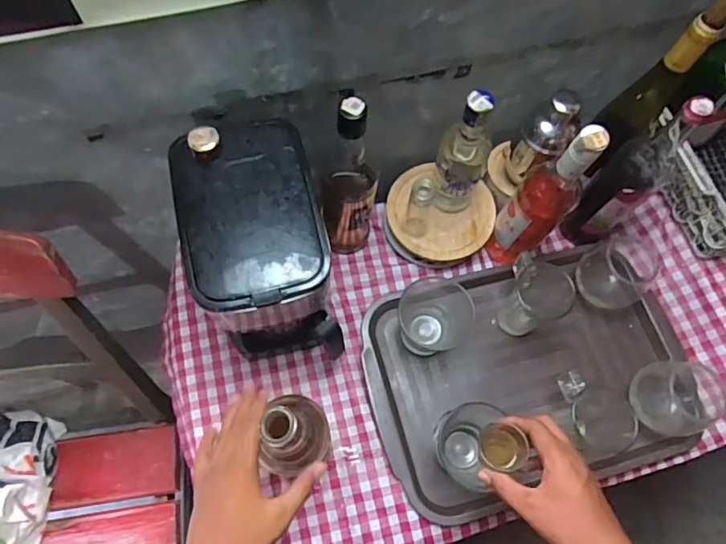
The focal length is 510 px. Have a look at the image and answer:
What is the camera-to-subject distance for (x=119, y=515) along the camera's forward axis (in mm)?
844

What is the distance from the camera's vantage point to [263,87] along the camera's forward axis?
0.54m

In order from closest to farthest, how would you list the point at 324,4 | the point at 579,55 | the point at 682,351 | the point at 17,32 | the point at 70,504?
the point at 17,32 < the point at 324,4 < the point at 579,55 < the point at 682,351 < the point at 70,504

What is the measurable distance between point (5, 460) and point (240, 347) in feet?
1.58

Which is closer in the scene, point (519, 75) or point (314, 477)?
point (314, 477)

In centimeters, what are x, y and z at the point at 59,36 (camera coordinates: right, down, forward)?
(-25.2, -19.5, 41.9)

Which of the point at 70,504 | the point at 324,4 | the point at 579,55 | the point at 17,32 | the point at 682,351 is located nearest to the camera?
the point at 17,32

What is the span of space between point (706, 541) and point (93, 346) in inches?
56.56

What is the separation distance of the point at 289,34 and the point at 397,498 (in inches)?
21.31

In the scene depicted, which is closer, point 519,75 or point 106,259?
point 519,75

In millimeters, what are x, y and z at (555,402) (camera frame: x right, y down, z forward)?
(252, 171, 662)

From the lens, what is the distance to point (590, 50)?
62.9 centimetres

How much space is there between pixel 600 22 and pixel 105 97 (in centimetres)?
55.0

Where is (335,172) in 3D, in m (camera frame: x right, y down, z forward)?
(-0.035, -0.126, 0.642)

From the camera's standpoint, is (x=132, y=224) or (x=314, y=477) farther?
(x=132, y=224)

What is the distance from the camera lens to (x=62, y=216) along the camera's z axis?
645 millimetres

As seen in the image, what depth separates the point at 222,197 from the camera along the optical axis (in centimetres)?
48.3

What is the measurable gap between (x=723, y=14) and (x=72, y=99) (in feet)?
2.07

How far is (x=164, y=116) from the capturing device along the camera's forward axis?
53.4 centimetres

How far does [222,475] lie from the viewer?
440 mm

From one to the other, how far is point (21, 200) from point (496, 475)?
61.5 centimetres

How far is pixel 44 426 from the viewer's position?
86.4 cm

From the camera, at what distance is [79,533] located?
0.82 m
